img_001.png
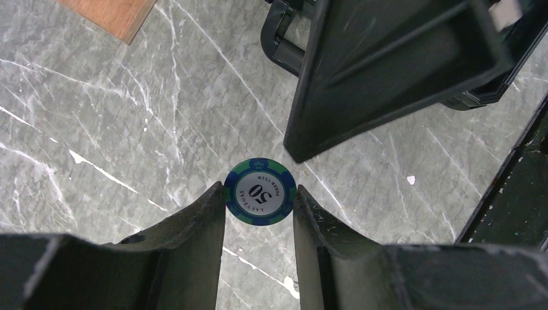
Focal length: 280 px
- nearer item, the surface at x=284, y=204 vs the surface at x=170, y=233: the surface at x=170, y=233
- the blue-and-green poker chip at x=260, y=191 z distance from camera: 14.7 cm
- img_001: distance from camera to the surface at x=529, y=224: 28.8 cm
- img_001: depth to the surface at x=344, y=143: 30.8 cm
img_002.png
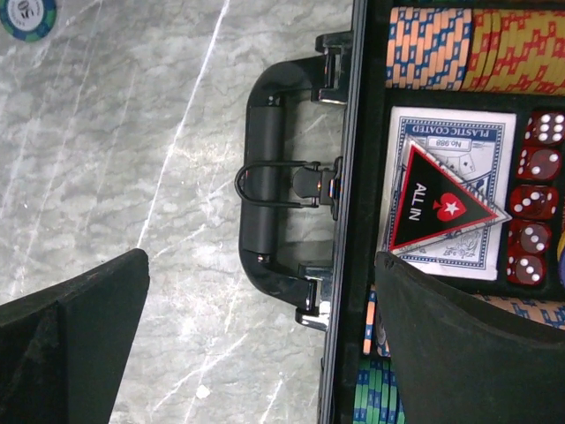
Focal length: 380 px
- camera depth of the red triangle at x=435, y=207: 20.7 cm
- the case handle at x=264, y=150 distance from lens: 22.6 cm
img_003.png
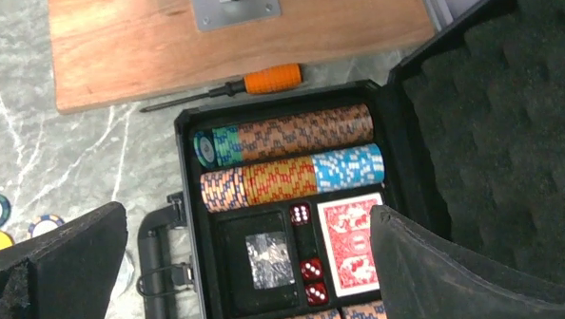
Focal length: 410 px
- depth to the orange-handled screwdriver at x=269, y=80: 45.5 cm
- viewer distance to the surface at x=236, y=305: 39.9 cm
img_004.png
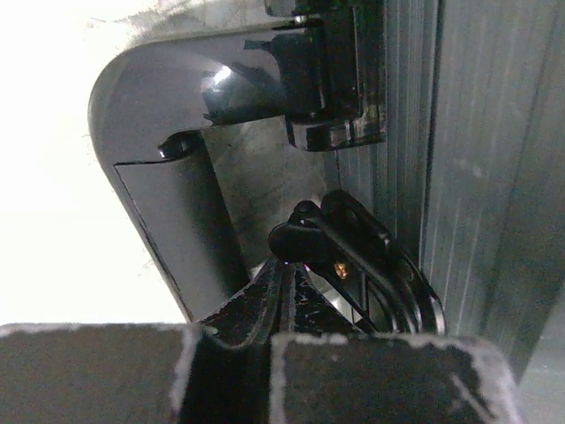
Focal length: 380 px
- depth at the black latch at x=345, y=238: 10.6 cm
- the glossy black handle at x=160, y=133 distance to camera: 8.7 cm
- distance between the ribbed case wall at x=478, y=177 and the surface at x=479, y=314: 3.1 cm
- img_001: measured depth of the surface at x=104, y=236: 32.8 cm
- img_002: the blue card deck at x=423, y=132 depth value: 21.0 cm
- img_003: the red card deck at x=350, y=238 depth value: 40.9 cm
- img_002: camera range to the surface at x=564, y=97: 20.2 cm
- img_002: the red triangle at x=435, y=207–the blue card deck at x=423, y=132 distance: 4.1 cm
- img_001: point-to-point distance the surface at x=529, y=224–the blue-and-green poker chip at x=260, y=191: 31.2 cm
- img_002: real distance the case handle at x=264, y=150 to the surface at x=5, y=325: 17.0 cm
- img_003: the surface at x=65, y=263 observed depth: 10.0 cm
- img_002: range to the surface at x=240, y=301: 26.2 cm
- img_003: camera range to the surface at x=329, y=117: 42.1 cm
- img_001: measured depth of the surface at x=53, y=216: 33.3 cm
